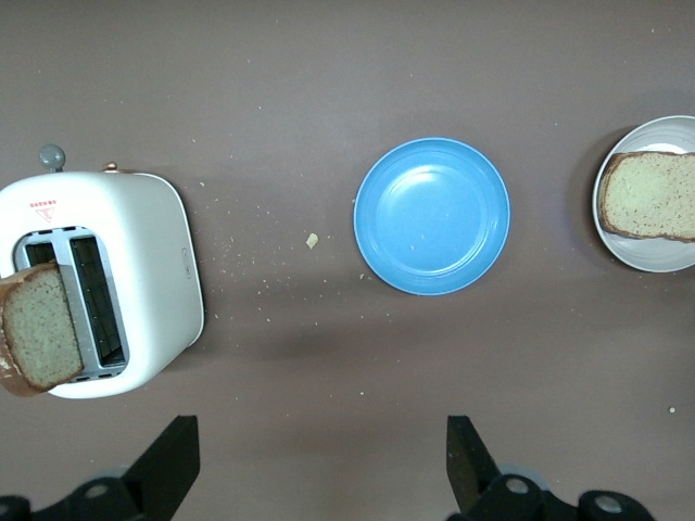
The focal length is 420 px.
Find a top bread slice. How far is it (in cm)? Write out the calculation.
Pixel: (647, 187)
Edge pixels: (646, 152), (646, 238)
Size in the image = 238 − 152 = 86 px
Real size ≈ 10.9 cm
Distance = focal length × real size ÷ size in the image = 420 × 10.9 ÷ 86 = 53.2 cm
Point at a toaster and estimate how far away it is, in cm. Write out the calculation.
Pixel: (112, 225)
Edge pixels: (77, 172), (125, 391)
Size in the image = √((125 − 77)² + (391 − 172)²) = 224 px
Real size ≈ 21.4 cm
Distance = focal length × real size ÷ size in the image = 420 × 21.4 ÷ 224 = 40.1 cm
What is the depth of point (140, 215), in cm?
41.8
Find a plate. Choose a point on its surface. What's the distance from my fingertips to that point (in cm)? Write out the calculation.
Where the fingertips would meet: pixel (324, 424), depth ≈ 16.4 cm
Plate: pixel (432, 200), depth ≈ 54.0 cm
Ahead = object depth − fingertip depth = 54.0 − 16.4 = 37.6 cm
Right of the fingertips ≈ 11.5 cm
Down from the fingertips ≈ -14.6 cm
Distance = √(ahead² + right² + down²) = √(37.6² + 11.5² + (-14.6)²) = 41.9 cm
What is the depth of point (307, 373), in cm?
58.5
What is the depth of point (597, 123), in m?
0.540
